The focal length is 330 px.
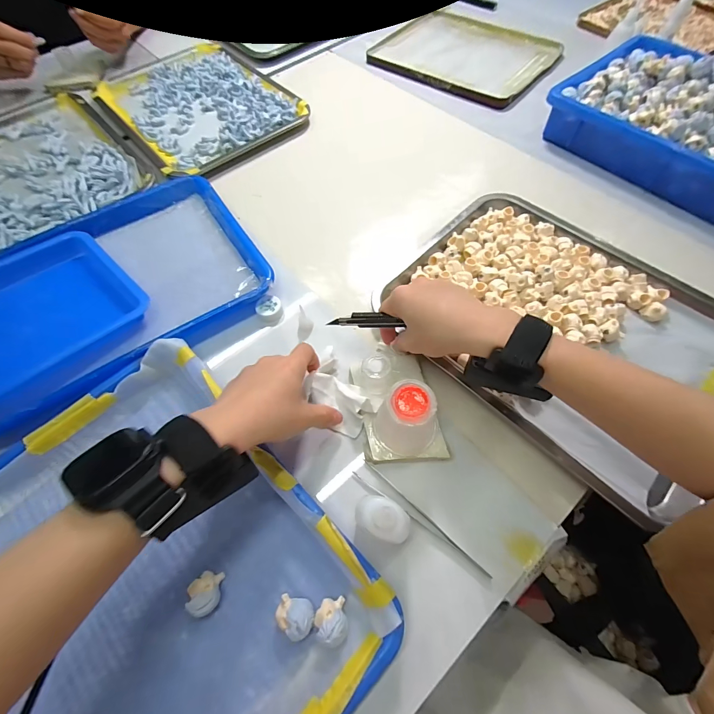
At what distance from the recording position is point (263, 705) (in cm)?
22.8

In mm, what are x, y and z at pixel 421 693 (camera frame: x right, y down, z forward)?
(45, 238, 233)

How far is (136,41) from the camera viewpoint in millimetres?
709

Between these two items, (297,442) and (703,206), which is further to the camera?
(703,206)

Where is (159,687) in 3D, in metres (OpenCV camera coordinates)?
(-0.142, 0.237, 0.237)

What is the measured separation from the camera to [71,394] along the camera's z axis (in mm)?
316

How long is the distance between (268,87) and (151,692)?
78.7cm

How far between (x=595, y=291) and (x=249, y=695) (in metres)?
0.474

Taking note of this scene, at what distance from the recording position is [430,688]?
0.234m

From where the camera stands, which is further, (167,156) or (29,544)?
(167,156)

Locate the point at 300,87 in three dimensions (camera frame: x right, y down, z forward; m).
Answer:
(-0.103, -0.491, 0.602)

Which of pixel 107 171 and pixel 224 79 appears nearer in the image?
pixel 107 171

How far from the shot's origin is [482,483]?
0.953ft

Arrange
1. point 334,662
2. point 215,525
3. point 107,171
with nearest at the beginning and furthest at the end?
point 334,662
point 215,525
point 107,171

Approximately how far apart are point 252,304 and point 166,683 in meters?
0.325

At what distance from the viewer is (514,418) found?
11.90 inches

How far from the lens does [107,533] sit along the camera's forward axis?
16.5 centimetres

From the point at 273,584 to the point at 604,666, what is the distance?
1.049 ft

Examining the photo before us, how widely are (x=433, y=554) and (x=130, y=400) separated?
31.8cm

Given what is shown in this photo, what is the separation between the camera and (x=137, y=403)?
33.0 cm

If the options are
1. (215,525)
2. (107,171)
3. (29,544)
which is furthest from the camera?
(107,171)

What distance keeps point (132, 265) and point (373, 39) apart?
2.211 feet

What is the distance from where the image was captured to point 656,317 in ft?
1.159
